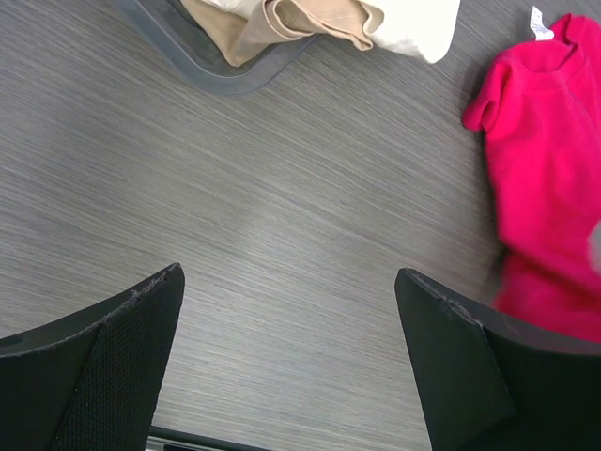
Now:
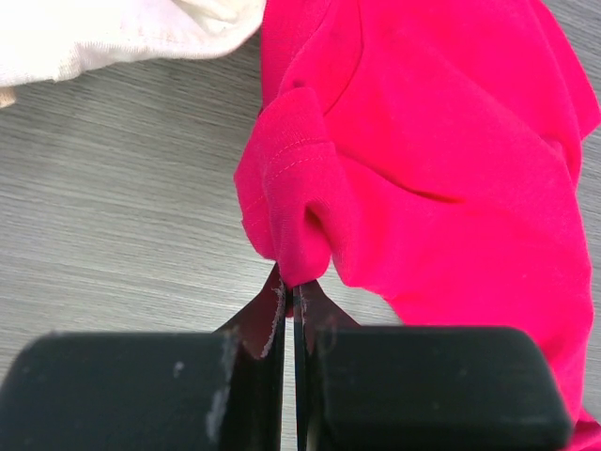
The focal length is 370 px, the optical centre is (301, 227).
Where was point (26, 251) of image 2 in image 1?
[238, 164]
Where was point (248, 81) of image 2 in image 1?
[384, 96]
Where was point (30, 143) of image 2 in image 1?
[264, 97]
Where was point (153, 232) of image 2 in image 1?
[316, 170]
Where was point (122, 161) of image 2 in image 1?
[311, 121]
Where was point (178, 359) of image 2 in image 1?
on the gripper
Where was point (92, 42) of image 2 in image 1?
[407, 36]
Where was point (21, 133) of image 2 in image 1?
[261, 90]
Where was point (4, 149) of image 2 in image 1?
[248, 96]
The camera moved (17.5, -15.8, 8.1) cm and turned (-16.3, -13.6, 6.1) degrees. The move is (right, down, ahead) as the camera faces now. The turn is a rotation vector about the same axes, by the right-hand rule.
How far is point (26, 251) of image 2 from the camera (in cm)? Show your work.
Match in image 1: (238, 164)
Lens distortion: small
With the camera's turn undone = (238, 164) rotated by (16.3, 13.6, -6.1) degrees = (312, 52)
Disparity in x = 312 - 26 = 286 px
Pixels from centre = 312 - 301 = 11 px
Depth = (focal length · move right - pixels from centre · move ahead) / disparity = (370 · 17.5 - 11 · 8.1) / 286 = (6475 - 89.1) / 286 = 6385.9 / 286 = 22.3 cm
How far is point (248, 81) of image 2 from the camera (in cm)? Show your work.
Match in image 1: (384, 96)
Lens distortion: small
With the camera's turn undone = (384, 96) rotated by (16.3, 13.6, -6.1) degrees = (483, -77)
Disparity in x = 483 - 248 = 235 px
Pixels from centre = 483 - 301 = 182 px
Depth = (focal length · move right - pixels from centre · move ahead) / disparity = (370 · 17.5 - 182 · 8.1) / 235 = (6475 - 1474.2) / 235 = 5000.8 / 235 = 21.3 cm
